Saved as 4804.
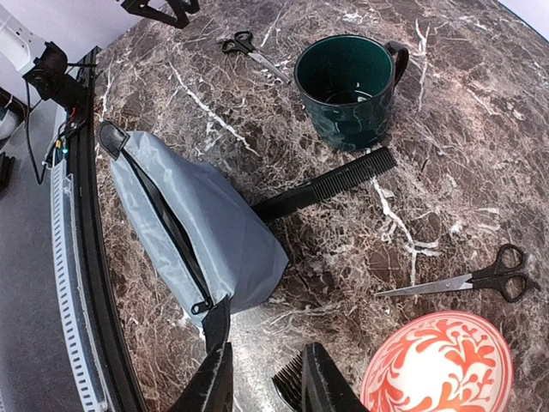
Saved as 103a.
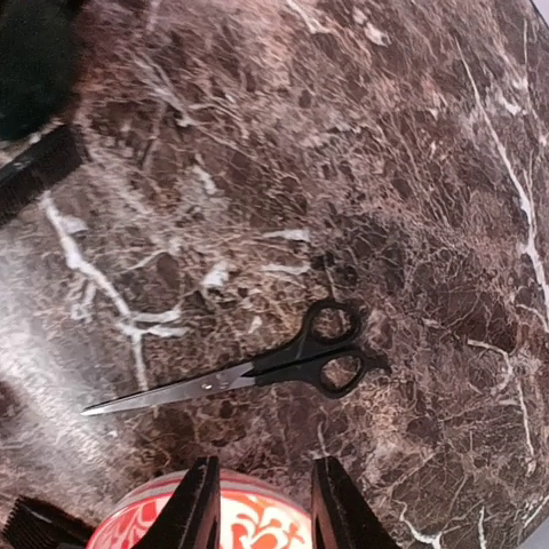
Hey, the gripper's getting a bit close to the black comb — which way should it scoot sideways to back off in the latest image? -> right
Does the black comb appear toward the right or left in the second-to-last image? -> right
